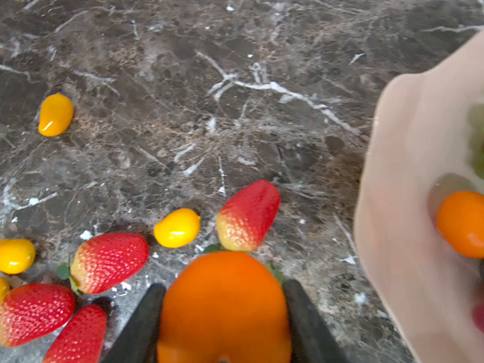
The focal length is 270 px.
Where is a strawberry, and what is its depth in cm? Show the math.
Position in the image: (248, 212)
Endpoints: (225, 203), (269, 227)
Apparent size = √((269 − 225)² + (227 − 203)²) = 50 px
Physical size ≈ 3.8 cm
Distance = focal length × physical size / apparent size = 270 × 3.8 / 50 = 20.5 cm
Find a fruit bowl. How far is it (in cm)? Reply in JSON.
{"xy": [436, 106], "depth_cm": 20.3}
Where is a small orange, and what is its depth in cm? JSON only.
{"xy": [473, 221], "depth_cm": 18.8}
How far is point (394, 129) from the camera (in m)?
0.190
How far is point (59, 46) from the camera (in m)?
0.294
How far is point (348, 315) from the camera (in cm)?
21.0
